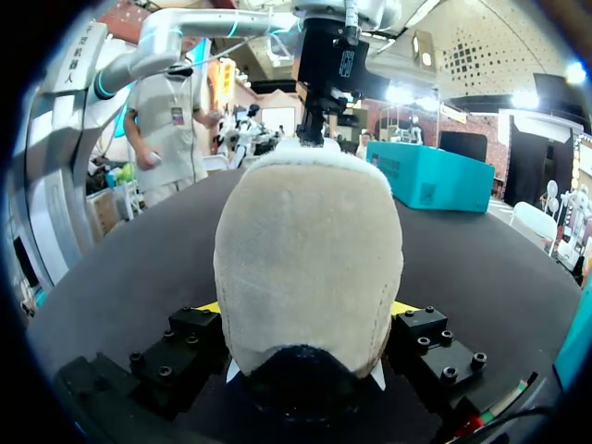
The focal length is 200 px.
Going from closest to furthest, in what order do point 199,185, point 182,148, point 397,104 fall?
1. point 199,185
2. point 182,148
3. point 397,104

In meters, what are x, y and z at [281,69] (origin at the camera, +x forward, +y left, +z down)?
(4.876, 0.902, -5.257)

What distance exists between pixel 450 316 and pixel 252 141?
10.854 feet

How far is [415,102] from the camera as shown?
4321 millimetres

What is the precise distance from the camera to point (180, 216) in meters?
0.328

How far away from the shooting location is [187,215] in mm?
335

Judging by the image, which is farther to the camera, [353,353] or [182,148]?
[182,148]

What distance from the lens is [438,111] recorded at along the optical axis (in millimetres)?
4105

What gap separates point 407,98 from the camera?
4.373 m

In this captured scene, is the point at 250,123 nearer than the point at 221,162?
No

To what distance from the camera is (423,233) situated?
0.277 m

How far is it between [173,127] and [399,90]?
244.55 inches

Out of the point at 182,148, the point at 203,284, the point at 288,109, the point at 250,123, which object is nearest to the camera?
the point at 203,284

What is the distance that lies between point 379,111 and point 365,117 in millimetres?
462

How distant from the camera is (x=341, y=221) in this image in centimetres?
5.6

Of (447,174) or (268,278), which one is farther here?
(447,174)

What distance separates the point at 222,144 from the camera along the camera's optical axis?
3.775 meters

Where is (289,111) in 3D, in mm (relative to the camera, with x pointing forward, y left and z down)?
(5416, 598, -3709)

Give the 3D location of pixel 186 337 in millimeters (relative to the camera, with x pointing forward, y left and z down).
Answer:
(61, 52, 46)

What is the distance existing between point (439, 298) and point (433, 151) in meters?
0.323

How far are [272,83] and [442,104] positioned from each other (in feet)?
18.402

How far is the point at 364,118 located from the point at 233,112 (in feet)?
11.895

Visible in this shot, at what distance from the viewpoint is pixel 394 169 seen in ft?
1.489
